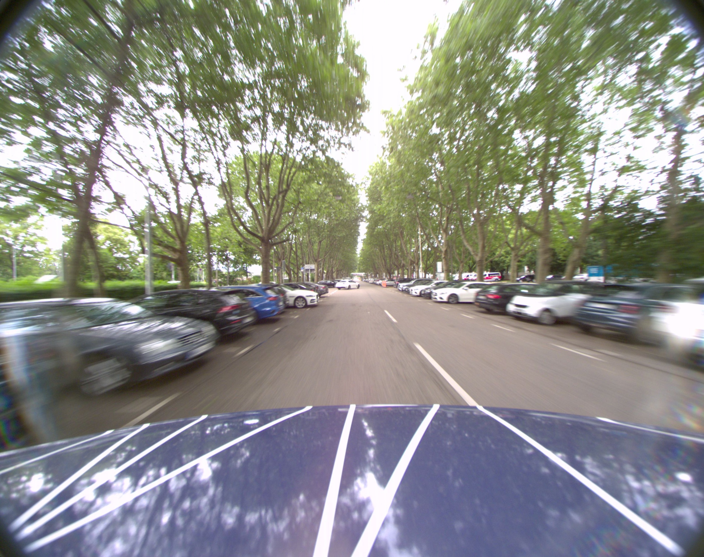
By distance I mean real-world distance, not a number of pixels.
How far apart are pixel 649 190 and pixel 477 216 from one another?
12409 mm

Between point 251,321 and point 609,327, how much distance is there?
9.39 meters

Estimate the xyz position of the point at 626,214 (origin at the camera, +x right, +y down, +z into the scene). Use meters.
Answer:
(17.66, -4.33, 15.99)

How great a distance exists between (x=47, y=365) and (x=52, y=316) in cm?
108

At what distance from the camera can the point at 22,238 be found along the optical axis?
140ft

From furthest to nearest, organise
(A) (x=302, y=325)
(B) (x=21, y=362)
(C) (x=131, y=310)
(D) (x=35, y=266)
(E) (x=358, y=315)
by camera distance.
(D) (x=35, y=266) > (E) (x=358, y=315) > (A) (x=302, y=325) > (C) (x=131, y=310) > (B) (x=21, y=362)

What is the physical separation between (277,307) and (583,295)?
35.9 feet

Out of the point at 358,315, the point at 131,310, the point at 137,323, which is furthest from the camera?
the point at 358,315

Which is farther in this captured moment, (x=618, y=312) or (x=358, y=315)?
(x=358, y=315)

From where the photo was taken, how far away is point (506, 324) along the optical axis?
30.4 feet

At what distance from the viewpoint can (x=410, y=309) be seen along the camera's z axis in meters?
13.1

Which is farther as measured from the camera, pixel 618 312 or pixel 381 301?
pixel 381 301

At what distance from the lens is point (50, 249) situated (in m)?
40.8

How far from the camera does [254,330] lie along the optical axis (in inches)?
336

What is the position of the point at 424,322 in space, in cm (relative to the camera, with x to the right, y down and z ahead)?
(269, 157, 938)

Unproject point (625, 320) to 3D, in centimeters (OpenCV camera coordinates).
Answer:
(648, 93, 589)

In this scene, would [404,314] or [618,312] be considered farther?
[404,314]

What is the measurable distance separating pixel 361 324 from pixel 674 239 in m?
18.8

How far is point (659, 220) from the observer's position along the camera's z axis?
1451cm

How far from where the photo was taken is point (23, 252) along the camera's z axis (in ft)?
143

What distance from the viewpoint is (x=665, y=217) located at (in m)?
16.0

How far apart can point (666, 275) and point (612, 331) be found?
13985mm

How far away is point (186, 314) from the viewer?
6047mm
